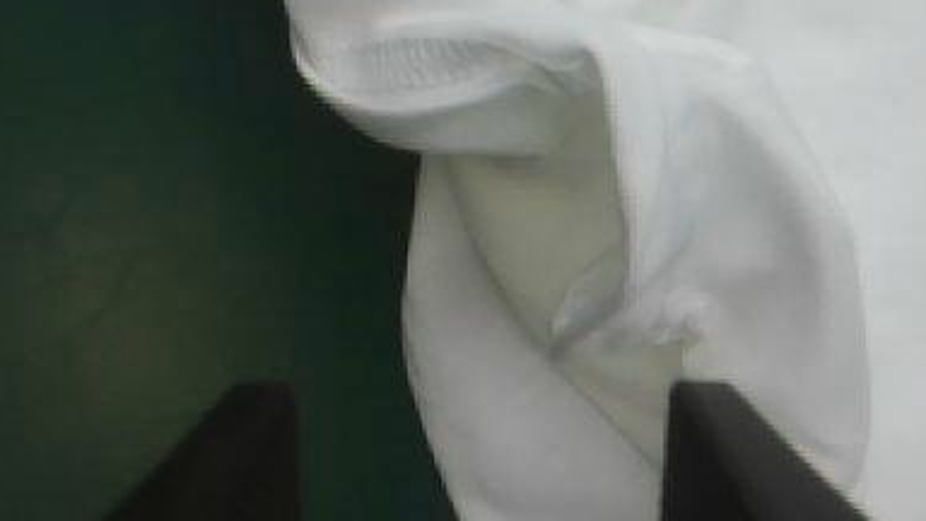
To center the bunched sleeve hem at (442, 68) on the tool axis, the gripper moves 6 millimeters left and 28 millimeters up.
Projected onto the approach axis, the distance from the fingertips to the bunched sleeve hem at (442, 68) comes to 46 millimeters.
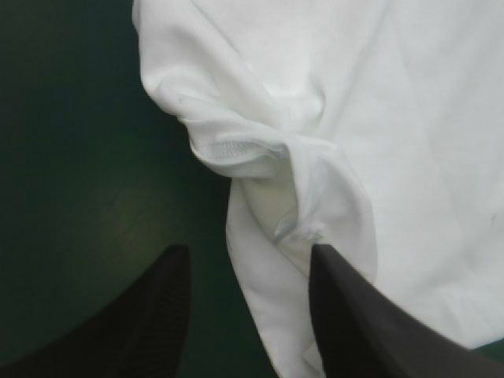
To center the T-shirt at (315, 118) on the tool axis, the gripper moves 32 millimeters right and 28 millimeters up.
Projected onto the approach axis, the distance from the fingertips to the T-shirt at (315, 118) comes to 87 millimeters.
